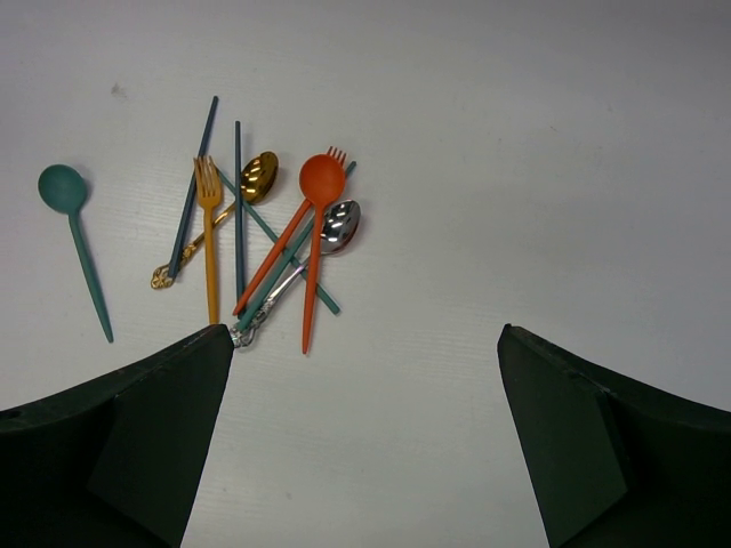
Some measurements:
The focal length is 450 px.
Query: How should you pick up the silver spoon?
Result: Lift off the utensils lying across it first, then grip it gently by an exposed part of the handle.
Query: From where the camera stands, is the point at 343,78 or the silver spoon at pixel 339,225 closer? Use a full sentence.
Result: Of the point at 343,78 and the silver spoon at pixel 339,225, the lower depth value goes to the silver spoon at pixel 339,225.
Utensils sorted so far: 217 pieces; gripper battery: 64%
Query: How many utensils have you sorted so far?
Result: 217 pieces
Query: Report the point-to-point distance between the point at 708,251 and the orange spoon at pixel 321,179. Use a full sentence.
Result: The point at 708,251 and the orange spoon at pixel 321,179 sit about 35.5 cm from each other.
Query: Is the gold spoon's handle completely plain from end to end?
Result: No, the gold spoon's handle has an ornate, decorative end.
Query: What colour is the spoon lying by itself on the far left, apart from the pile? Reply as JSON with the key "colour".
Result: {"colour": "teal green"}
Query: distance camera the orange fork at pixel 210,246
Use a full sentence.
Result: The orange fork at pixel 210,246 lies at roughly 40.7 cm from the camera.
